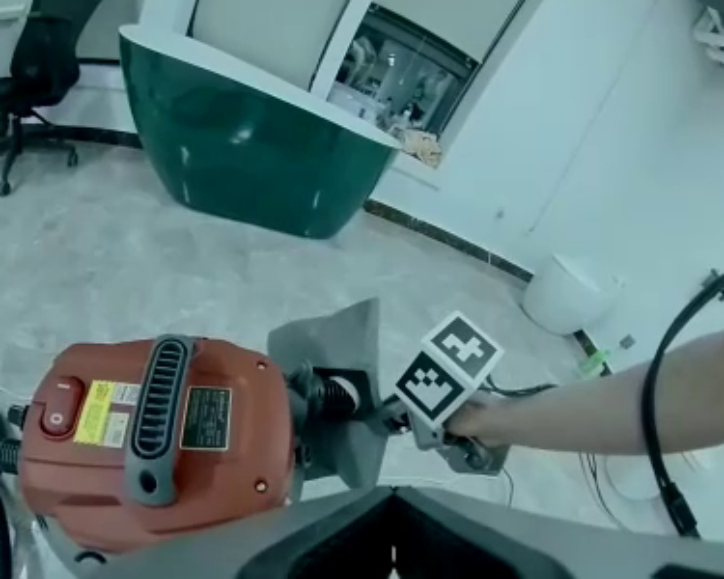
Tell me the distance from the camera to the spot at pixel [240, 228]. I need it in centimeters. No need to be exact. Digits only. 123
Tell me the distance from the camera to the spot at pixel [394, 358]. I need it in centimeters. No need to be exact. Digits only. 101
Tell me the distance from the camera to the spot at pixel [414, 332]. I need it in centimeters. No need to be exact. Digits only. 116
